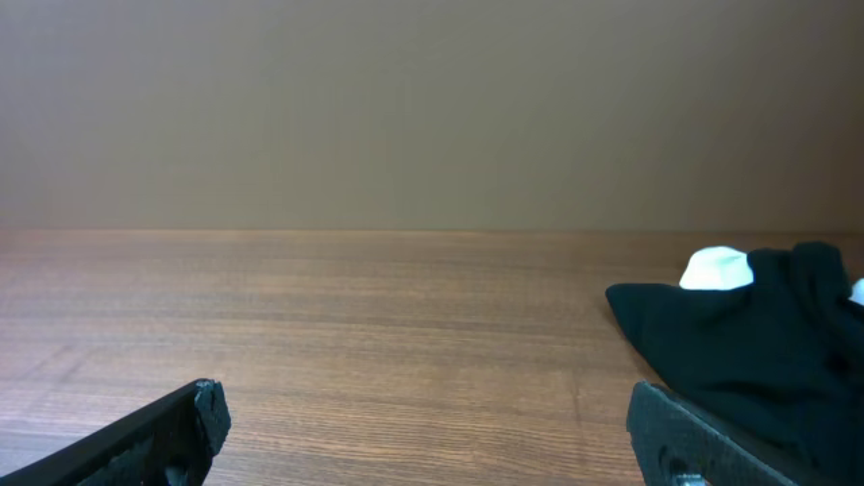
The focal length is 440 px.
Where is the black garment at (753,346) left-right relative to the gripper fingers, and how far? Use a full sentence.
In the left-right direction, the black garment at (753,346) is displaced from the claw by 26.6 centimetres right.

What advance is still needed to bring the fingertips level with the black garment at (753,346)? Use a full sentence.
The gripper's remaining advance to be level with the black garment at (753,346) is 21.9 centimetres.

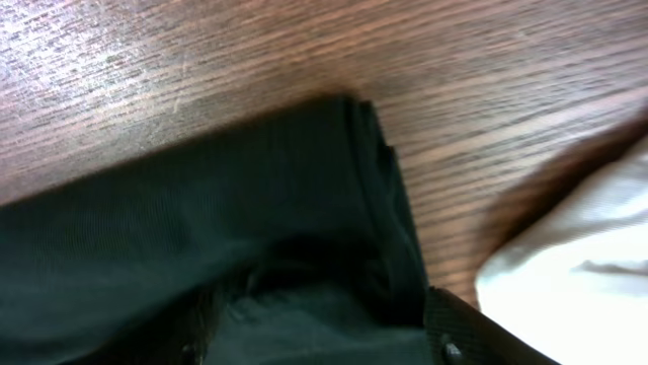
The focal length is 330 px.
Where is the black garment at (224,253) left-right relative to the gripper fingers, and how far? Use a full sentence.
In the left-right direction, the black garment at (224,253) is displaced from the claw by 3.7 centimetres left.

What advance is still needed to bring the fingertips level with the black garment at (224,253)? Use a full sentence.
The gripper's remaining advance to be level with the black garment at (224,253) is 2.9 centimetres.

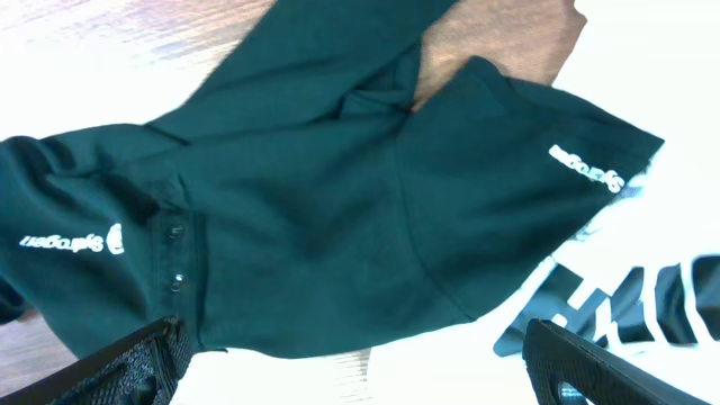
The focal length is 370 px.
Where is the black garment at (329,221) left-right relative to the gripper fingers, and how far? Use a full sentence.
In the left-right direction, the black garment at (329,221) is displaced from the claw by 2.4 centimetres left.

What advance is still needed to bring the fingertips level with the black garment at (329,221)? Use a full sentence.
The gripper's remaining advance to be level with the black garment at (329,221) is 19.1 centimetres.

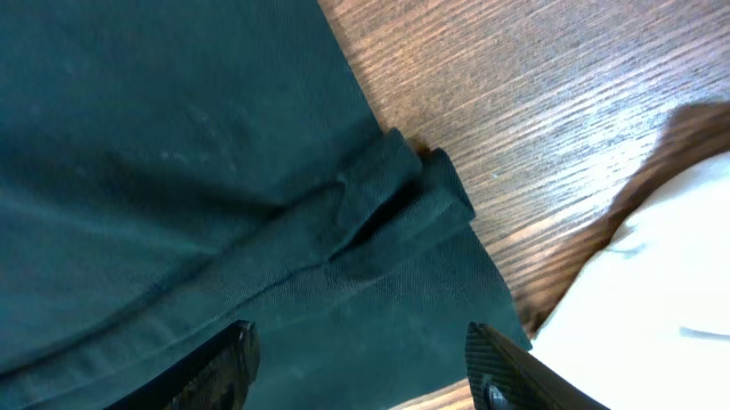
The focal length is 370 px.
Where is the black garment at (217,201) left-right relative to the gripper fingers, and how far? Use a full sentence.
In the left-right direction, the black garment at (217,201) is displaced from the claw by 5.7 centimetres left.

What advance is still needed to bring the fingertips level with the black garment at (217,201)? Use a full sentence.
The gripper's remaining advance to be level with the black garment at (217,201) is 5.9 centimetres.

